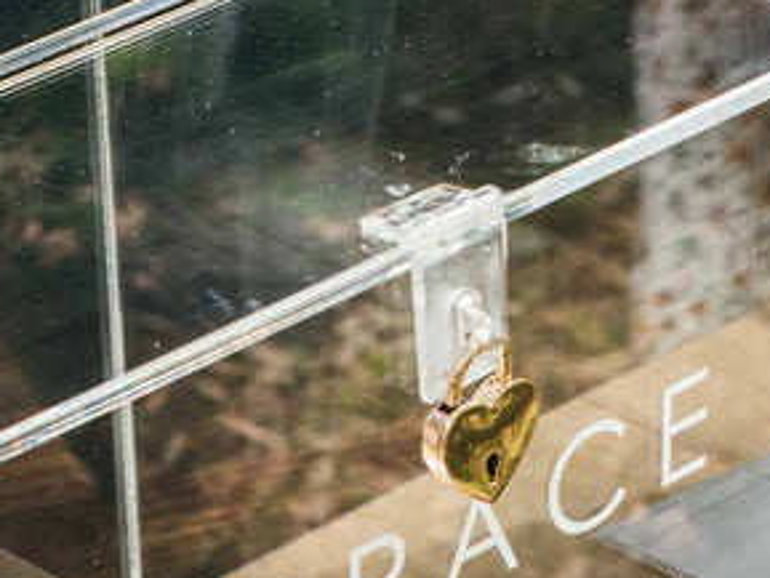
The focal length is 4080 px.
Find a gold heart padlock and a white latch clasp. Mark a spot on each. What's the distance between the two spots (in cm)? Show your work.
Gold heart padlock: pixel (480, 424), depth ~ 90.2 cm
White latch clasp: pixel (448, 273), depth ~ 88.2 cm
Gap in the image plane ~ 3.3 cm
Depth gap = 90.2 - 88.2 = 2.0 cm
Straight-line distance = sqrt(gap in the image plane**2 + depth gap**2) = sqrt(3.3**2 + 2.0**2) = 3.9 cm
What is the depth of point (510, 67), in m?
0.958
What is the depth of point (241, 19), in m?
0.992
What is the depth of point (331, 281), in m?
0.856
